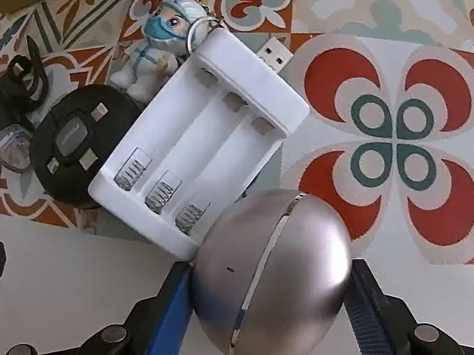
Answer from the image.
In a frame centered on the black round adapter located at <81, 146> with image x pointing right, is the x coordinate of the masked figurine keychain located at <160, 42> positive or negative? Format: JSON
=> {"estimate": "positive"}
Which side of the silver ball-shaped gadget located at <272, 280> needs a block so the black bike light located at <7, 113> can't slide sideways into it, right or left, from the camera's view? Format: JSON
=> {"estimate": "left"}
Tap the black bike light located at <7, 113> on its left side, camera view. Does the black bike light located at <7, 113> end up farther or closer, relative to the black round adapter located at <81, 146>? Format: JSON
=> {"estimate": "closer"}
